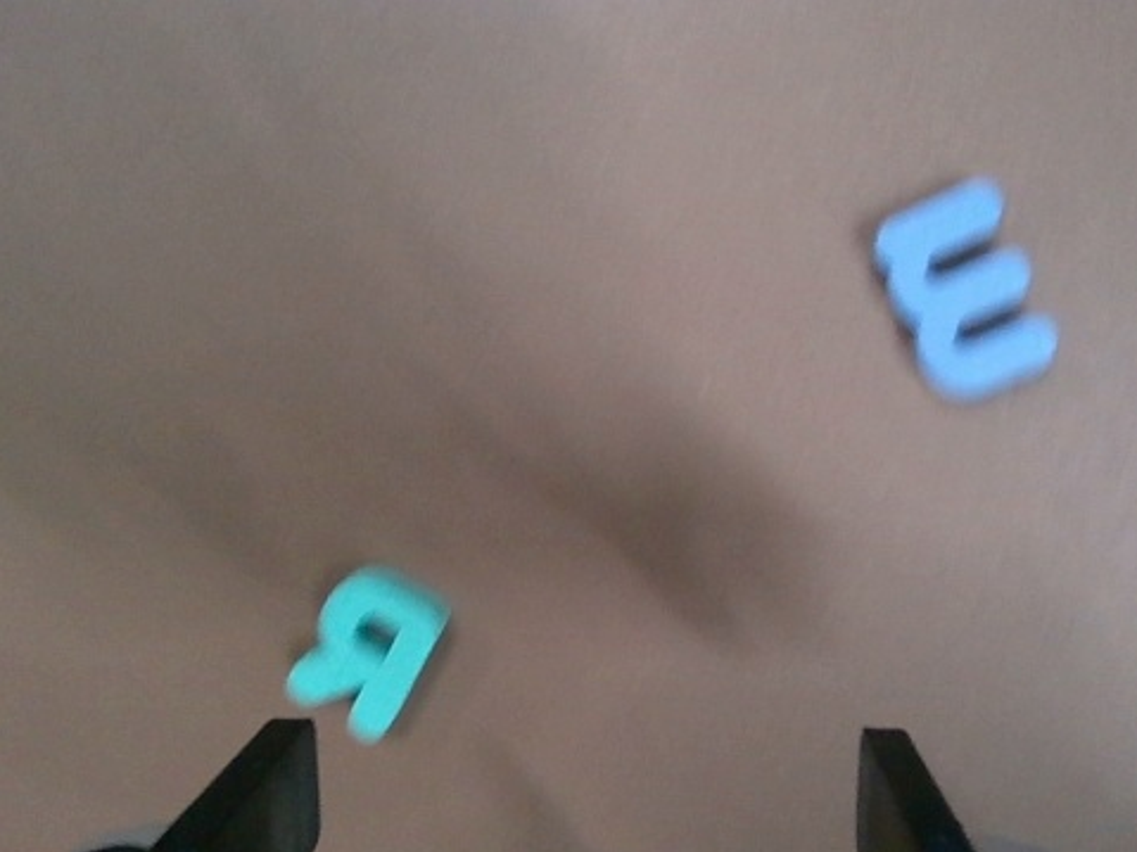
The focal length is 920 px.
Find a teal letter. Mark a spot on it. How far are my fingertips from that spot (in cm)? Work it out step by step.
Where the fingertips would meet: at (590, 773), depth ≈ 16.4 cm
Teal letter: at (369, 651), depth ≈ 20.0 cm
Ahead = object depth − fingertip depth = 20.0 − 16.4 = 3.6 cm
Right of the fingertips ≈ -5.1 cm
Down from the fingertips ≈ -1.3 cm
Straight-line distance = √(ahead² + right² + down²) = √(3.6² + (-5.1)² + (-1.3)²) = 6.4 cm
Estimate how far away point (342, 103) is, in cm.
18.8
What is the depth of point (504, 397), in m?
0.194
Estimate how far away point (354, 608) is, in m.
0.199
